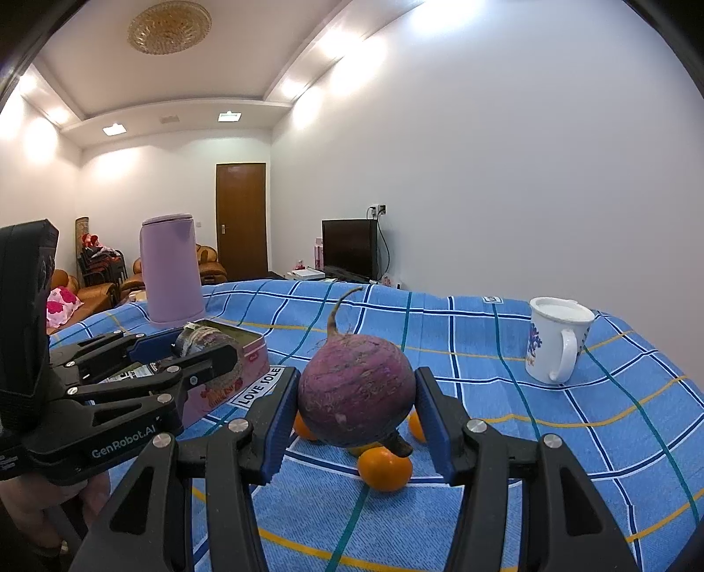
Q1. Please report the distance between the lens and the purple radish near x=357, y=392. Give it in cm.
A1. around 9.1 cm

Q2. The point at x=188, y=368: more than 6 cm from the lens or not?
A2. yes

Q3. Given 20 cm, is the mug near x=557, y=339 nearer the camera than that?
A3. no

Q4. Estimate how far from the lens the point at x=427, y=174 is. Give it in cm.
A4. around 150.9 cm

Q5. what depth is the point at x=485, y=280 at
Give it in cm.
A5. around 131.5 cm

Q6. Give an estimate of the distance between the mug near x=557, y=339 and the purple radish near x=357, y=392. Give it in cm.
A6. around 29.3 cm

Q7. Tell me how far into the scene the point at x=326, y=474 sits, measured from the camera. Give it in cm.
A7. around 17.9 cm

